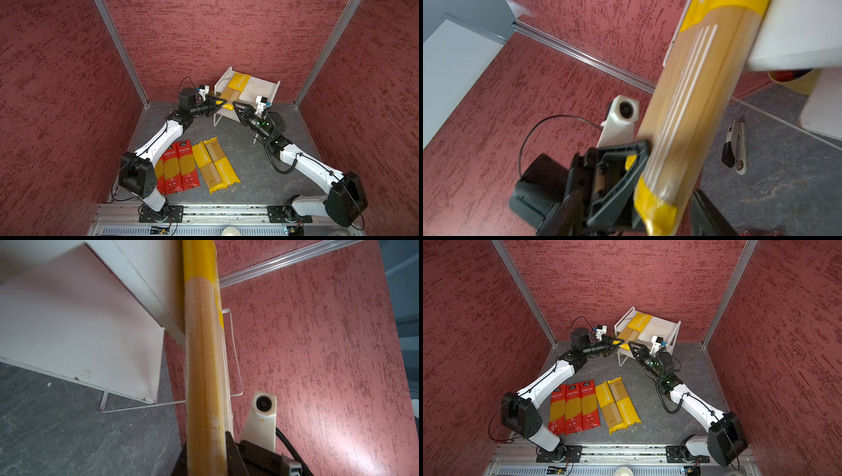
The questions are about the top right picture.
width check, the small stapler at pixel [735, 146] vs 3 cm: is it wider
Yes.
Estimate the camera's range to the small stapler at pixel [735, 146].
It's 53.4 cm away.
